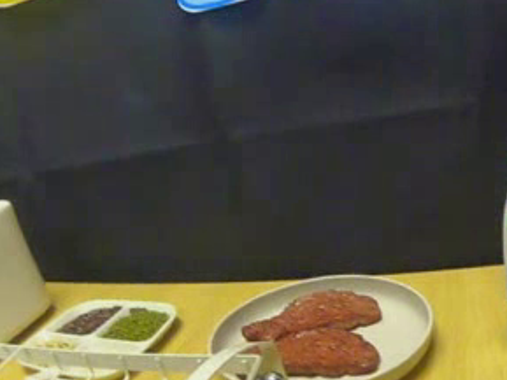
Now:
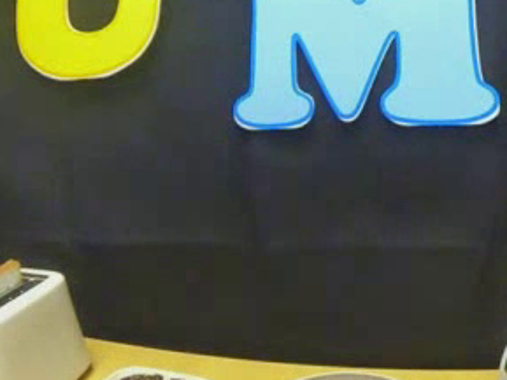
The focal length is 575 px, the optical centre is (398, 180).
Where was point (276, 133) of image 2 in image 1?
[224, 11]
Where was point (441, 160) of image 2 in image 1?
[411, 9]
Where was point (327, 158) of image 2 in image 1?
[282, 28]
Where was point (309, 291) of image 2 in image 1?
[284, 191]
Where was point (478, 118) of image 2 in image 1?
out of view
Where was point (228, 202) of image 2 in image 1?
[183, 99]
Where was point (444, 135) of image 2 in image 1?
out of view
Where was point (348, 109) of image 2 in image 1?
out of view
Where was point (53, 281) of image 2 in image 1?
out of view
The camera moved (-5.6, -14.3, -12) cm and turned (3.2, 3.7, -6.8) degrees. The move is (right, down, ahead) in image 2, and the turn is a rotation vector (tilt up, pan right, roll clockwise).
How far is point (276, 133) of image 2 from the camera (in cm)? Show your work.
Match in image 1: (224, 11)
Lens distortion: too large to triangulate
Depth ≈ 73.9 cm
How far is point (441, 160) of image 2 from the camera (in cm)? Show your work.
Match in image 1: (411, 9)
Lens distortion: too large to triangulate
Depth ≈ 72.9 cm
